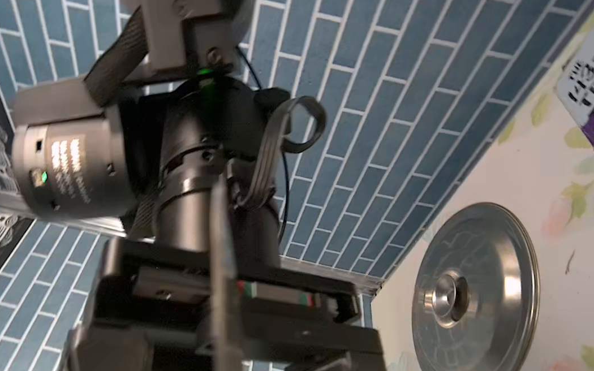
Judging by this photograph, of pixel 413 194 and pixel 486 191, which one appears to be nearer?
pixel 486 191

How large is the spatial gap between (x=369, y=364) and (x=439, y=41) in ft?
1.764

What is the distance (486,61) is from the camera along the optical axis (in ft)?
1.946

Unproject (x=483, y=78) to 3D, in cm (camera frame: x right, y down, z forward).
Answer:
(26.0, -14.0, 60.9)

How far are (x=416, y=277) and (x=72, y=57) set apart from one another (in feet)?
2.221

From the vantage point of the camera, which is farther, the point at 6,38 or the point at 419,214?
the point at 419,214

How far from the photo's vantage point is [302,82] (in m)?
0.610

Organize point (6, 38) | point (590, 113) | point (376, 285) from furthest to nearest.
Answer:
point (376, 285) > point (6, 38) > point (590, 113)

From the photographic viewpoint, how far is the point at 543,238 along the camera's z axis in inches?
18.36

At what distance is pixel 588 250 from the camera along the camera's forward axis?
412 millimetres

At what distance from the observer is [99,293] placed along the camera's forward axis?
0.111 meters

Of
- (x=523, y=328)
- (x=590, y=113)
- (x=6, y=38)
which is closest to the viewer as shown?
(x=590, y=113)

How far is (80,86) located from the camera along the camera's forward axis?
16.0 centimetres

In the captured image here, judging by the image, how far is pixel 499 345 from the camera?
0.468 meters

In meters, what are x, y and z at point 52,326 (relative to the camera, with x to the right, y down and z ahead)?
(-0.471, 0.254, 0.653)

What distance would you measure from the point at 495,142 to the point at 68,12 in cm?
64.1

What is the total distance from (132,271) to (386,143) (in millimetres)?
603

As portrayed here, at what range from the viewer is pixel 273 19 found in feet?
1.801

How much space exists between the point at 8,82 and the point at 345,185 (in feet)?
2.046

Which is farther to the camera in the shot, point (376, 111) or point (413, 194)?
point (413, 194)

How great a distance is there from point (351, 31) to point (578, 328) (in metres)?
0.413

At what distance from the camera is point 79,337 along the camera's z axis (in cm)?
10.2

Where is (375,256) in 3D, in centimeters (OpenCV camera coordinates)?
(16.1, 14.9, 85.2)
